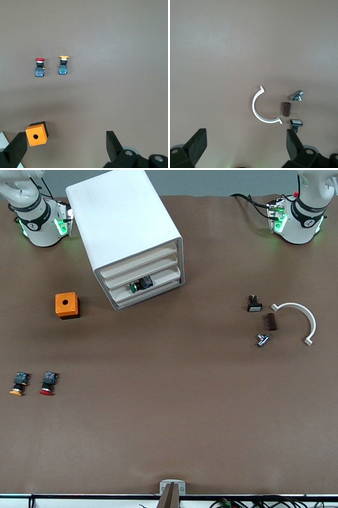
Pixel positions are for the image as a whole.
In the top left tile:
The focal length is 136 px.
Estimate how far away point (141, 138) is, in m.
0.64
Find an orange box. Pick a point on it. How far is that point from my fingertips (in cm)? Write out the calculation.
Where the fingertips would meet: at (66, 133), depth ≈ 16.4 cm
Orange box: at (36, 133), depth ≈ 57.1 cm
Forward = object depth − fingertip depth = 57.1 − 16.4 = 40.7 cm
Right of the fingertips ≈ -15.4 cm
Down from the fingertips ≈ 14.9 cm
Straight-line distance = √(forward² + right² + down²) = √(40.7² + (-15.4)² + 14.9²) = 46.0 cm
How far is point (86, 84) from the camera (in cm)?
60.4
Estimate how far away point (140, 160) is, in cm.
10.2
